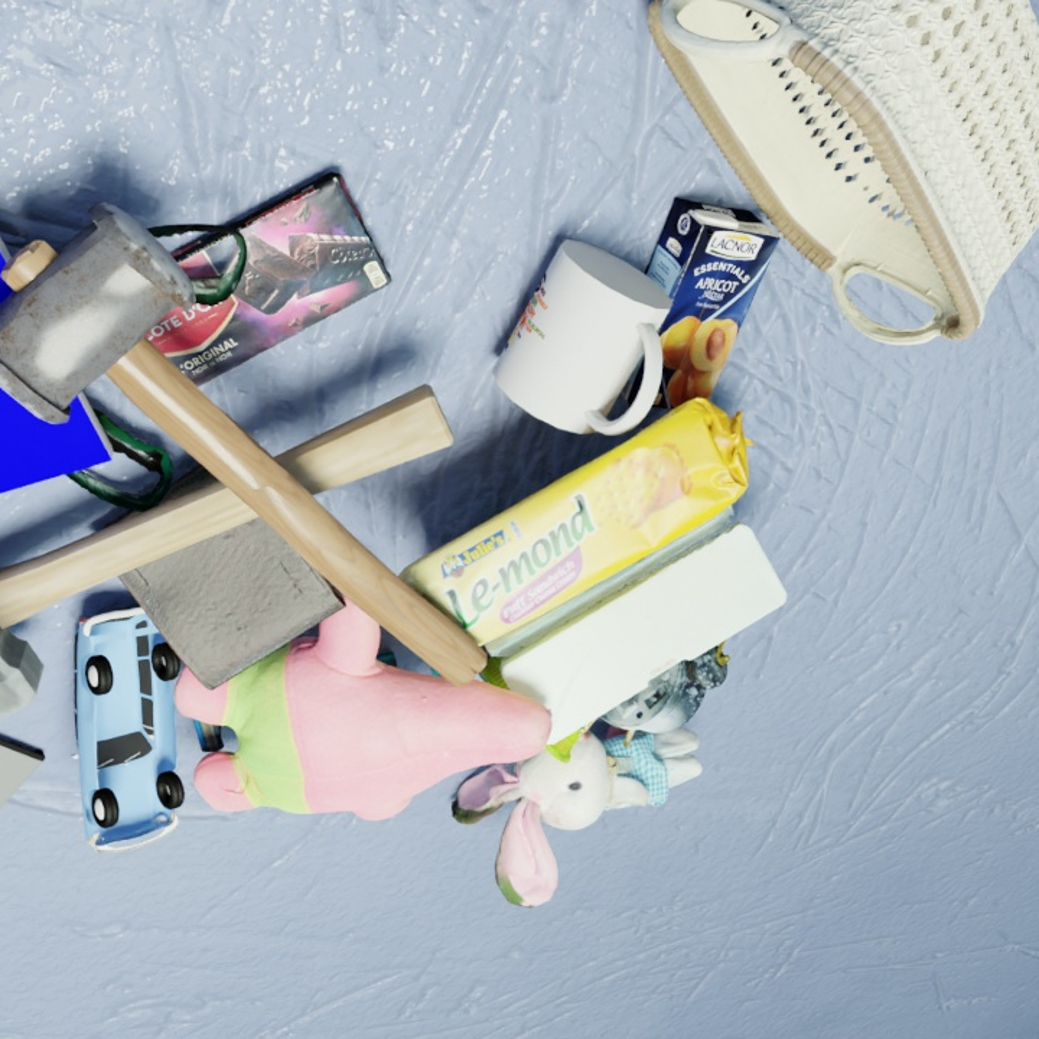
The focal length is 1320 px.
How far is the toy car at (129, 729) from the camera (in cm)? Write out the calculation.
Edges: (125, 608), (134, 847)
Real size ≈ 14.7 cm
Size in the image = √((134 - 125)² + (847 - 608)²) = 239 px
Distance from the camera = focal length · real size / size in the image = 1320 · 14.7 / 239 = 81.2 cm
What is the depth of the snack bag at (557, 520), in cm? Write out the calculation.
Edges: (440, 608), (744, 430)
Real size ≈ 22.2 cm
Size in the image = √((744 - 440)² + (608 - 430)²) = 352 px
Distance from the camera = focal length · real size / size in the image = 1320 · 22.2 / 352 = 83.2 cm
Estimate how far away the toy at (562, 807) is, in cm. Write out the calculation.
Edges: (495, 864), (697, 738)
Real size ≈ 18.8 cm
Size in the image = √((697 - 495)² + (864 - 738)²) = 238 px
Distance from the camera = focal length · real size / size in the image = 1320 · 18.8 / 238 = 104.3 cm
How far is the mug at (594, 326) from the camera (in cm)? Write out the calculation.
Edges: (633, 266), (553, 426)
Real size ≈ 10.7 cm
Size in the image = √((633 - 553)² + (426 - 266)²) = 179 px
Distance from the camera = focal length · real size / size in the image = 1320 · 10.7 / 179 = 78.9 cm
